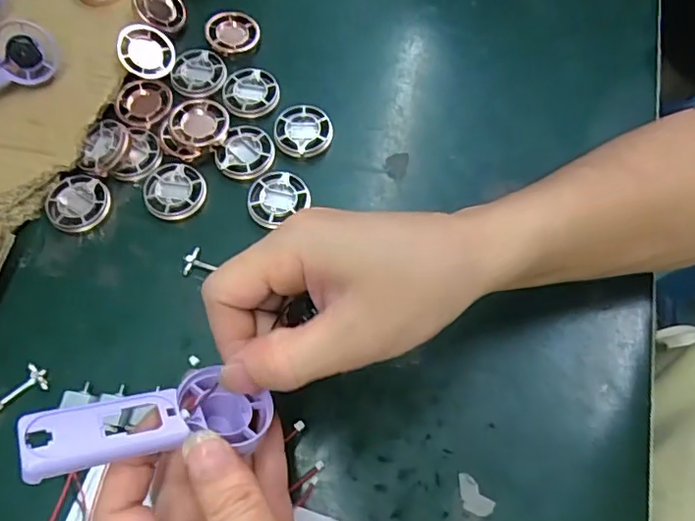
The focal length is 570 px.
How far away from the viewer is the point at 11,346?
0.329 metres

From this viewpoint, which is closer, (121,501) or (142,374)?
(121,501)

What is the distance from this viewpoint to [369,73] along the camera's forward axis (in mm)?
417

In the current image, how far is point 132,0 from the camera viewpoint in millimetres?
415

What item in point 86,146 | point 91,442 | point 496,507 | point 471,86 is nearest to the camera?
point 91,442

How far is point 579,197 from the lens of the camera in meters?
0.266

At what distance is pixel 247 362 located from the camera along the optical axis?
0.221 metres

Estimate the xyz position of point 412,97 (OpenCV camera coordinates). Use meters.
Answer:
(0.047, -0.118, 0.412)

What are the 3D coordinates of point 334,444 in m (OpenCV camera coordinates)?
(-0.007, 0.101, 0.309)

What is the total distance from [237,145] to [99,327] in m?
0.147

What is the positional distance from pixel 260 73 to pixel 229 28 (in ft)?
0.160

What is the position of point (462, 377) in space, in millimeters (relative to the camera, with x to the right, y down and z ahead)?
(66, 67, 324)

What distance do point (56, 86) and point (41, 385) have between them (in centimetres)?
21.0

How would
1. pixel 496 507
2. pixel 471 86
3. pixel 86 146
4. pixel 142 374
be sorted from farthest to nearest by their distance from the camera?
pixel 471 86
pixel 86 146
pixel 142 374
pixel 496 507

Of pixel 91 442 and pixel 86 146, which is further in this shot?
pixel 86 146

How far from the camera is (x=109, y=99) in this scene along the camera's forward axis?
391mm

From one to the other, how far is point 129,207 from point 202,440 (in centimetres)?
21.1

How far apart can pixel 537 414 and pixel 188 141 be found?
0.898 feet

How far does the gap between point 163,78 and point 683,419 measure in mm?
406

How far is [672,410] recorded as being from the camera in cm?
35.0

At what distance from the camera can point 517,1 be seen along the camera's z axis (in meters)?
0.455

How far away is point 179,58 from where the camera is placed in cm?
41.0

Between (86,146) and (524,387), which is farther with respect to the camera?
(86,146)
